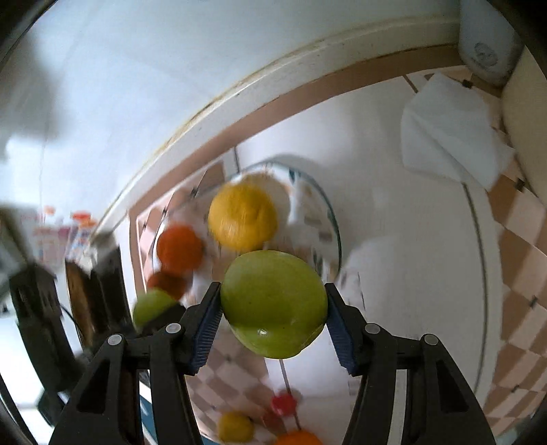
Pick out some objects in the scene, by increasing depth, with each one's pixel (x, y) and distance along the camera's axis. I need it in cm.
1. yellow fruit: [242, 217], 16.7 cm
2. red fruit: [283, 404], 18.5 cm
3. white plate: [308, 230], 19.3 cm
4. orange fruit: [179, 251], 22.6 cm
5. orange fruit: [175, 287], 24.9 cm

